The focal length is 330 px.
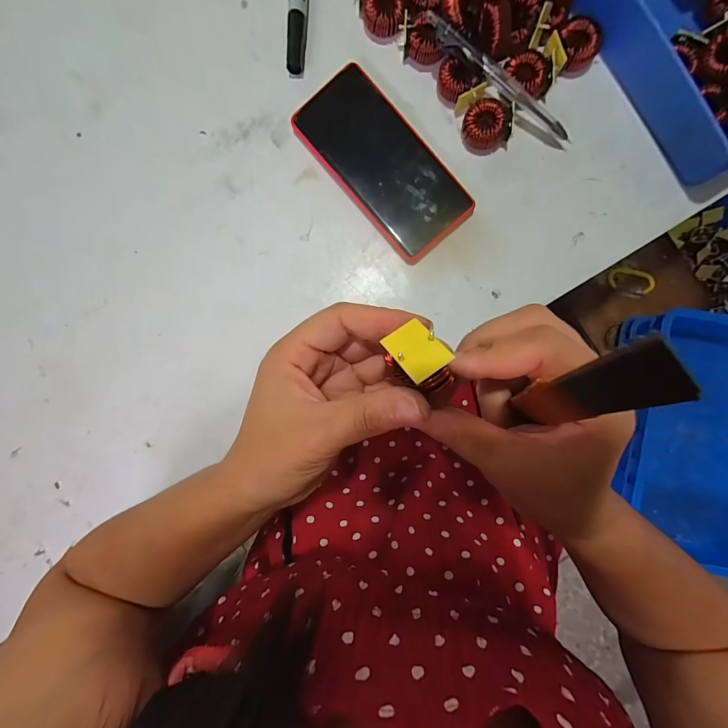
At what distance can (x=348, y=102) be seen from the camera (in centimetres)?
28.3

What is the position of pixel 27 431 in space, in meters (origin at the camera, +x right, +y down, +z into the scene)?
(-0.321, 0.065, 0.314)

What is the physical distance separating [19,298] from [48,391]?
91mm

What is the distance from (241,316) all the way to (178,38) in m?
0.26

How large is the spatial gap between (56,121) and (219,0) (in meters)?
0.18

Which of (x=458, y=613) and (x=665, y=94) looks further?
(x=665, y=94)

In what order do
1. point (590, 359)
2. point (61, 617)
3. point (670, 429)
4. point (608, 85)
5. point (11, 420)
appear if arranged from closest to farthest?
point (590, 359) < point (61, 617) < point (608, 85) < point (11, 420) < point (670, 429)

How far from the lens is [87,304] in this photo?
309 mm

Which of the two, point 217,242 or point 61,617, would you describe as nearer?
point 61,617

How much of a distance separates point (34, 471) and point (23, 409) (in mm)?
60

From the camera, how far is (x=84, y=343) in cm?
31.1

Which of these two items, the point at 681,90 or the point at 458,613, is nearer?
the point at 458,613

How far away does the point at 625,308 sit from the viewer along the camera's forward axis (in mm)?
645

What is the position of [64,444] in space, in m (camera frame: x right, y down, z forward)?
(-0.285, 0.077, 0.312)

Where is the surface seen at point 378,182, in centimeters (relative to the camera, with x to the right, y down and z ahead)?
(1.3, -15.8, 28.6)

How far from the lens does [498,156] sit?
290mm

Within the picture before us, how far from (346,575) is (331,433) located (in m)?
0.15

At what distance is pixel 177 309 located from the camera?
0.30m

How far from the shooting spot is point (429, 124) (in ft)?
0.95

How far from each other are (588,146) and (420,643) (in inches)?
15.86

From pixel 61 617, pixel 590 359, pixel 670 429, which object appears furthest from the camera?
pixel 670 429

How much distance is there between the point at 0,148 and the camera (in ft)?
0.99

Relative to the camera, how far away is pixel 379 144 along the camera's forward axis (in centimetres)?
28.4
